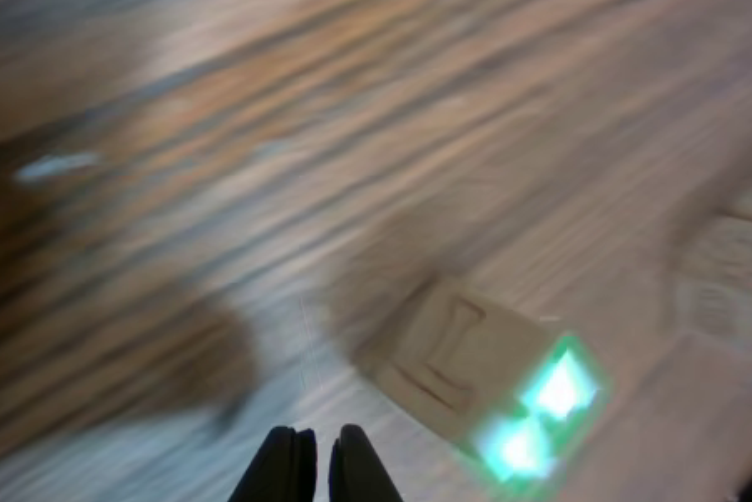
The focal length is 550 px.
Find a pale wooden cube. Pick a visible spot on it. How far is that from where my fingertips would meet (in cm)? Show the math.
Where the fingertips would meet: pixel (295, 457), depth ≈ 9.5 cm
Pale wooden cube: pixel (457, 348), depth ≈ 10.7 cm
Ahead = object depth - fingertip depth = 10.7 - 9.5 = 1.2 cm
Right of the fingertips ≈ 3.2 cm
Down from the fingertips ≈ -1.7 cm
Total distance = √(ahead² + right² + down²) = √(1.2² + 3.2² + (-1.7)²) = 3.8 cm
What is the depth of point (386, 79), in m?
0.10
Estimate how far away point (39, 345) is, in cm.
8.2
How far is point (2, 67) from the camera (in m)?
0.07
